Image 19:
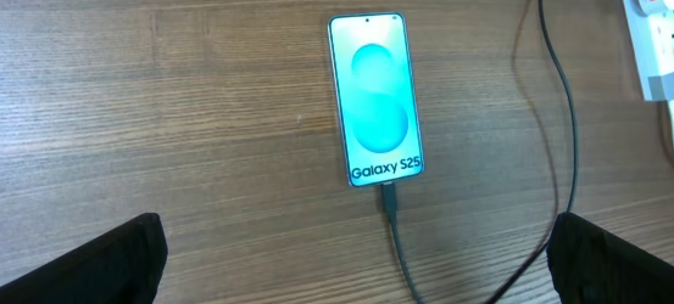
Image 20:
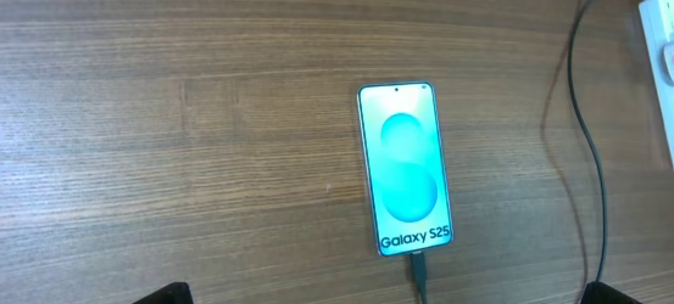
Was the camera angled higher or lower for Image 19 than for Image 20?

lower

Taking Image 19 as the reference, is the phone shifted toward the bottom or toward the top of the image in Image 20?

toward the bottom

